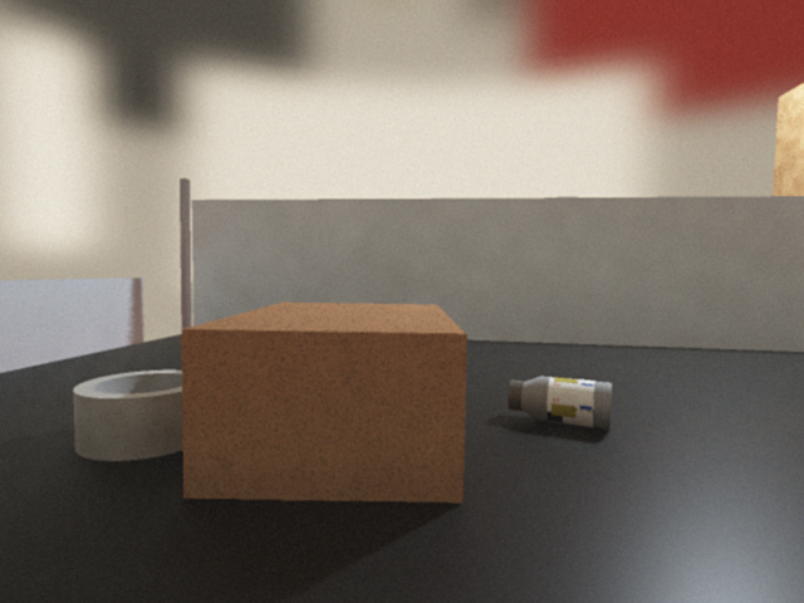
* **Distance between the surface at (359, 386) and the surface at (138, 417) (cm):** 18.9 cm
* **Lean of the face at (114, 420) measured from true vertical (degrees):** 0°
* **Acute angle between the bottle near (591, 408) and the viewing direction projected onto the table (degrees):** 67°
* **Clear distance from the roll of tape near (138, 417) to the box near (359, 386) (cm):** 3.0 cm
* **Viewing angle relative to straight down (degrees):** 86°
